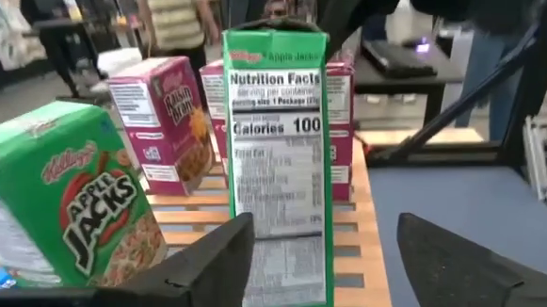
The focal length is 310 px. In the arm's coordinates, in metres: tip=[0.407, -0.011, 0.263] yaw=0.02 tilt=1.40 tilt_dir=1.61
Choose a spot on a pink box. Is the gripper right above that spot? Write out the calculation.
Pink box: at (339, 69)
Spot straight below the gripper: (329, 290)
Error right in the picture ~ 0.020 m
Error up in the picture ~ 0.144 m
Picture right, in the arm's axes = (cos(yaw), sin(yaw)) = (cos(0.02), sin(0.02)) = (1.000, 0.020)
Picture up, in the arm's axes = (-sin(yaw), cos(yaw)) = (-0.020, 1.000)
Move = error right * picture right + error up * picture up = 0.020 * (1.000, 0.020) + 0.144 * (-0.020, 1.000) = (0.017, 0.144) m
Goal = tip + move = (0.407, -0.011) + (0.017, 0.144) = (0.424, 0.133) m
Length of the move = sqrt(0.017**2 + 0.144**2) = 0.145 m
Lined up (within 0.02 m)? 0.145 >= 0.02, so no
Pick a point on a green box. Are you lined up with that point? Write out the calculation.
Green box: at (274, 60)
Spot straight below the gripper: (329, 290)
Error right in the picture ~ -0.016 m
Error up in the picture ~ 0.030 m
Picture right, in the arm's axes = (cos(yaw), sin(yaw)) = (cos(0.02), sin(0.02)) = (1.000, 0.020)
Picture up, in the arm's axes = (-sin(yaw), cos(yaw)) = (-0.020, 1.000)
Move = error right * picture right + error up * picture up = -0.016 * (1.000, 0.020) + 0.030 * (-0.020, 1.000) = (-0.017, 0.030) m
Goal = tip + move = (0.407, -0.011) + (-0.017, 0.030) = (0.390, 0.019) m
Length of the move = sqrt((-0.017)**2 + 0.030**2) = 0.034 m
Lined up (within 0.02 m)? 0.034 >= 0.02, so no
